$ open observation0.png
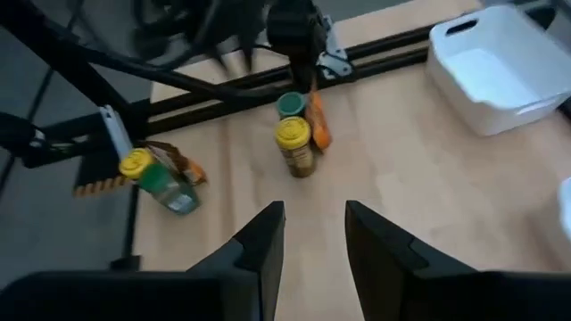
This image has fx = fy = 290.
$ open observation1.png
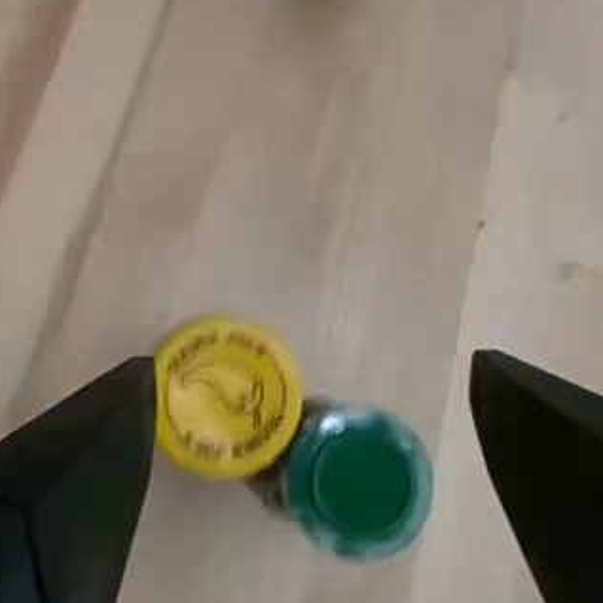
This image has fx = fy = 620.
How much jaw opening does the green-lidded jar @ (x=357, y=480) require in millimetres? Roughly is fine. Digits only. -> 45
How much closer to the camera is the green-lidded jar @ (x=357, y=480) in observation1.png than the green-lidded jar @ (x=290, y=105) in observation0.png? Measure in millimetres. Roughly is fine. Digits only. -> 246
